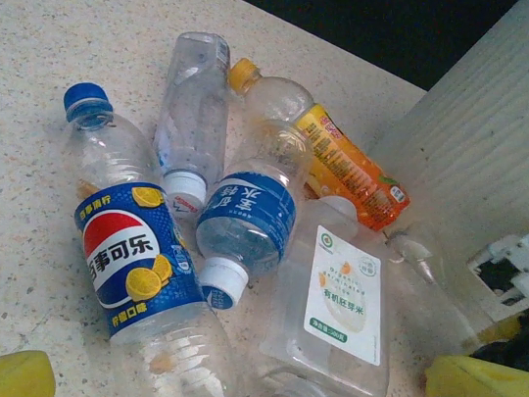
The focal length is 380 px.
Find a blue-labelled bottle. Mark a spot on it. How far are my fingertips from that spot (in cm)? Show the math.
Where the fingertips would meet: pixel (239, 373), depth ≈ 9.3 cm
Blue-labelled bottle: pixel (171, 355), depth ≈ 19.0 cm
Ahead = object depth - fingertip depth = 19.0 - 9.3 = 9.7 cm
Right of the fingertips ≈ -3.2 cm
Down from the fingertips ≈ 2.7 cm
Total distance = √(ahead² + right² + down²) = √(9.7² + (-3.2)² + 2.7²) = 10.6 cm
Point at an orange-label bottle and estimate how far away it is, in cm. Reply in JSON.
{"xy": [342, 170], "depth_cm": 34.1}
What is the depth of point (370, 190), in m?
0.337
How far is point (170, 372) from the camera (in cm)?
18.8
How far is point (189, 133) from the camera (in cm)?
28.4
